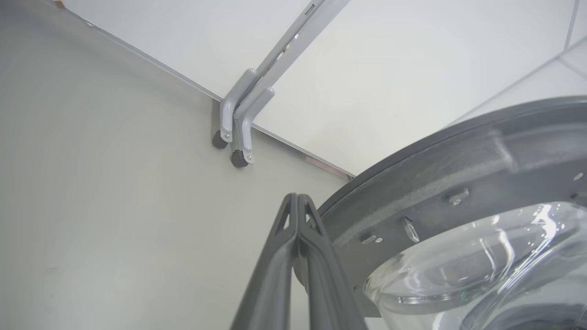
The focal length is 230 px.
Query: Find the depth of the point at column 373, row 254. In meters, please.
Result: 0.194 meters.
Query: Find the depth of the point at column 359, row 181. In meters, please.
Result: 0.188 meters.
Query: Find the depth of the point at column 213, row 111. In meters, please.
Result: 0.768 meters.
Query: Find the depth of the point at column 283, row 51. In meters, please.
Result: 0.630 meters.
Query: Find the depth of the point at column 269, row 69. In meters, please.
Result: 0.653 meters.
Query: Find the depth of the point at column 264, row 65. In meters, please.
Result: 0.651 meters.
